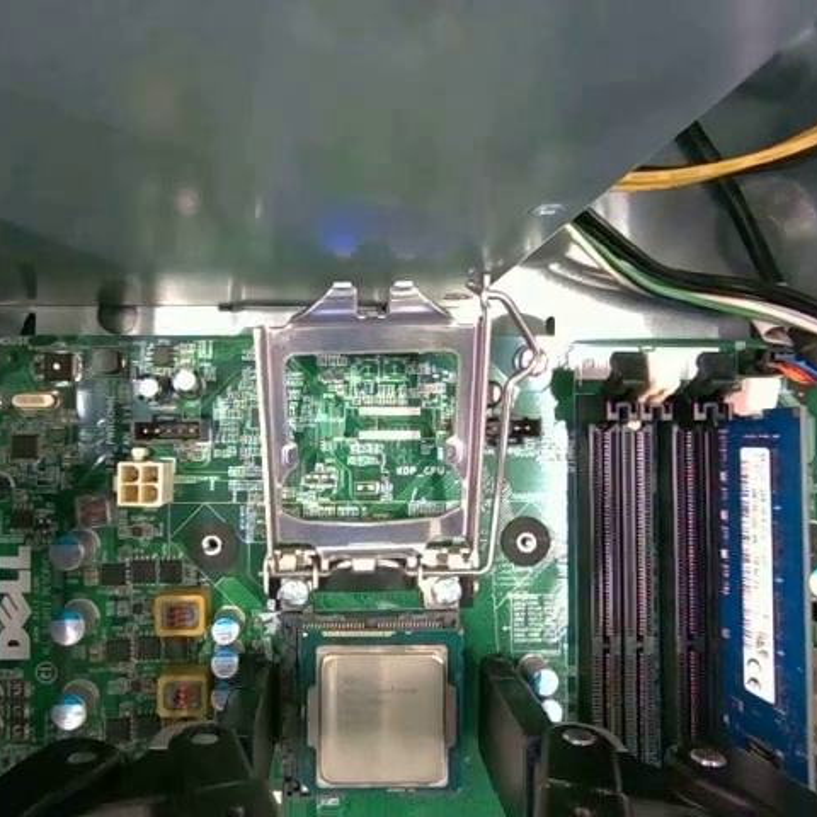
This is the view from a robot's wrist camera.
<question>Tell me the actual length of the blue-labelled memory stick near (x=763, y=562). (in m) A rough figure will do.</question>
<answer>0.07</answer>
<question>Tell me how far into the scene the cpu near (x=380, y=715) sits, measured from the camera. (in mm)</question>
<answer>152</answer>
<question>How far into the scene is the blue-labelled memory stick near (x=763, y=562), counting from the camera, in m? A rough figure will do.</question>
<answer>0.14</answer>
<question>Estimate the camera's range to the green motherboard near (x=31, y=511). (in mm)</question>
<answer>157</answer>
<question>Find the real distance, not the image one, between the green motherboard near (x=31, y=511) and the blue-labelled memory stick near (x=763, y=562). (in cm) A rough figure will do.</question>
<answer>16</answer>
